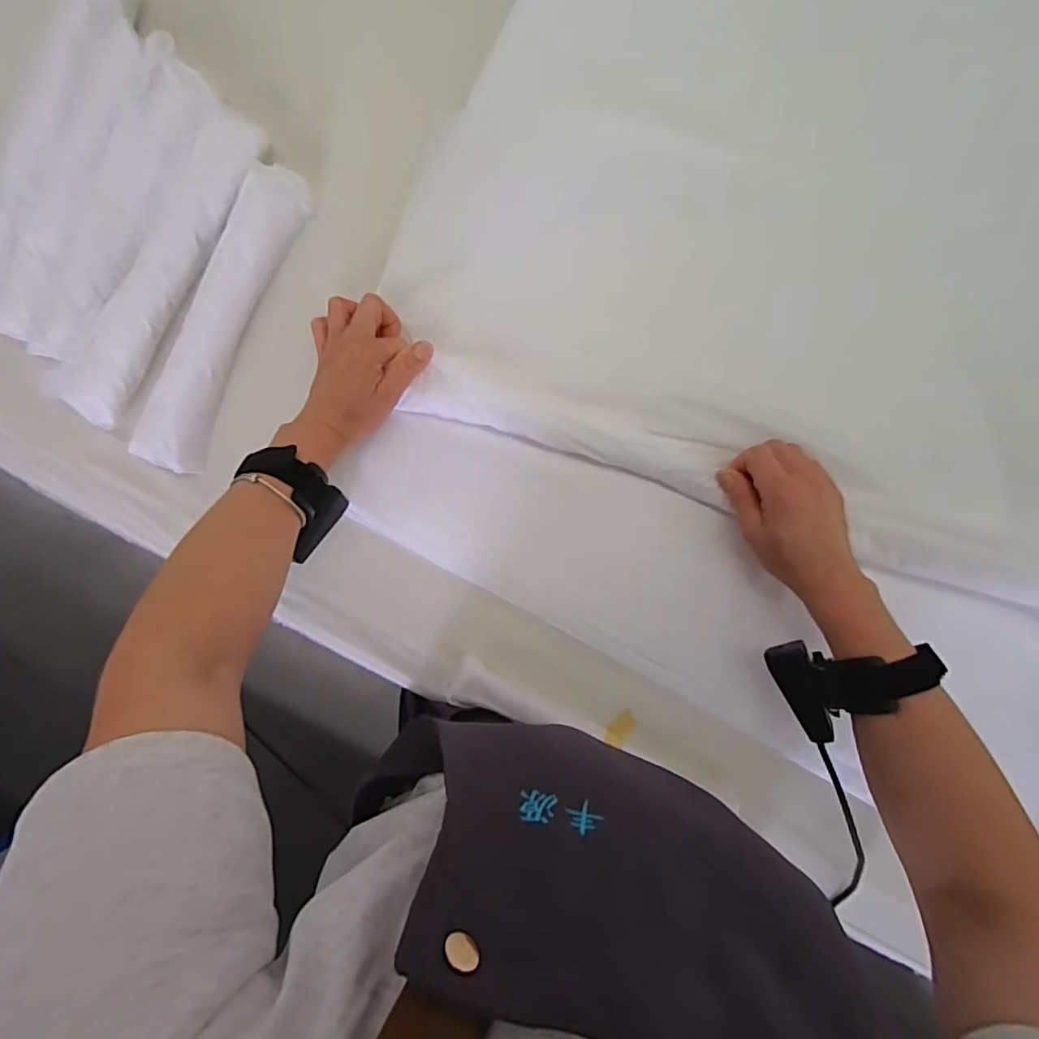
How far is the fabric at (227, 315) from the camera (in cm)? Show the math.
Opposite edges: (286, 168), (156, 467)
True size ≈ 28.6 cm
Apparent size = √((286 − 156)² + (467 − 168)²) = 326 px
Focal length ≈ 530 px
Distance from the camera = focal length × true size ÷ apparent size = 530 × 28.6 ÷ 326 = 46.5 cm
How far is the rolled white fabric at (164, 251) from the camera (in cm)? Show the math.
Opposite edges: (250, 123), (76, 412)
True size ≈ 29.3 cm
Apparent size = √((250 − 76)² + (412 − 123)²) = 337 px
Distance from the camera = focal length × true size ÷ apparent size = 530 × 29.3 ÷ 337 = 46.1 cm
